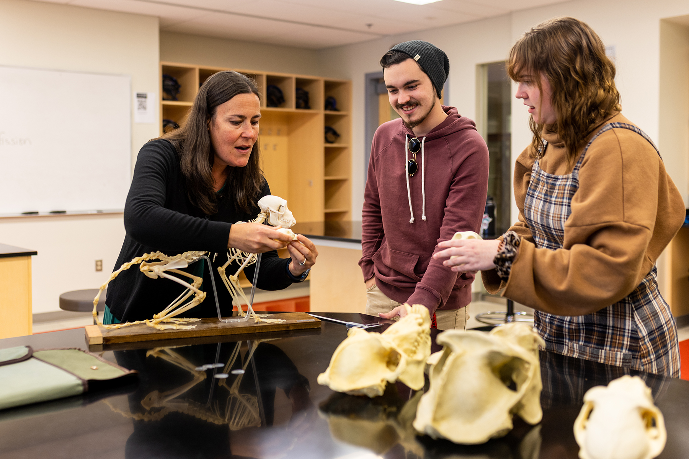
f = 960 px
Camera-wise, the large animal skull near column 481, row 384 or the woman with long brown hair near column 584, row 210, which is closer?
The closer one is the large animal skull.
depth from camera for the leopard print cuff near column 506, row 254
Approximately 190 cm.
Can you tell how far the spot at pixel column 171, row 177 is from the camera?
245 cm, roughly.
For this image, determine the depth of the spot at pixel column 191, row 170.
245 cm, roughly.
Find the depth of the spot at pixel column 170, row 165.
That's 245 cm.
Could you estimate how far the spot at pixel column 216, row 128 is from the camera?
I'd say 249 cm.
